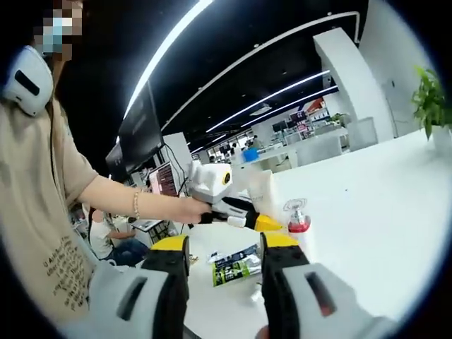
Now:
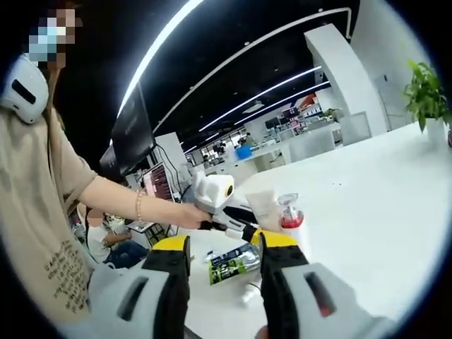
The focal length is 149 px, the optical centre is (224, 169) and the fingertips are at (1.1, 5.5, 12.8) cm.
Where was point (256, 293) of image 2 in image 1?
[258, 295]
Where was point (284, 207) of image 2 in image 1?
[292, 212]
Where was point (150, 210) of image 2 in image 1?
[149, 206]
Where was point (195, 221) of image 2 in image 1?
[195, 214]
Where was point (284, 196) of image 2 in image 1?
[293, 201]
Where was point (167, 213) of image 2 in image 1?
[165, 208]
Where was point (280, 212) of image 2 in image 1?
[288, 216]
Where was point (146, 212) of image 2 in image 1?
[144, 209]
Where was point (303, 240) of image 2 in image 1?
[309, 244]
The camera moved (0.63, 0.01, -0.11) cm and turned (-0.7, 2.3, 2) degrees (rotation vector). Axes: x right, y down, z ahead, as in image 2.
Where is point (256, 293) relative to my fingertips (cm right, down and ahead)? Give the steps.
Match in image 1: (258, 295)
Lens distortion: too large to triangulate
Depth ~ 21.6 cm
Right of the camera ~ 6.4 cm
Down from the camera ~ 25.1 cm
From the fingertips = (right, down, depth) - fingertips = (6.4, 25.1, 21.6) - (1.1, 5.5, 12.8) = (5.3, 19.6, 8.8) cm
Would the fingertips close on that exact spot? no
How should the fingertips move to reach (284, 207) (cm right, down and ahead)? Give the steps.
Match in image 1: (292, 212)
Lens distortion: small
With the camera's turn undone = (292, 212) rotated by (0.7, -2.3, -2) degrees = (286, 207)
Disparity in x = 286 - 284 = 2 px, too small to triangulate
Depth ~ 22.8 cm
Right of the camera ~ 10.1 cm
Down from the camera ~ 6.5 cm
From the fingertips = (right, down, depth) - fingertips = (10.1, 6.5, 22.8) - (1.1, 5.5, 12.8) = (9.0, 1.0, 10.0) cm
Would the fingertips close on that exact spot? no
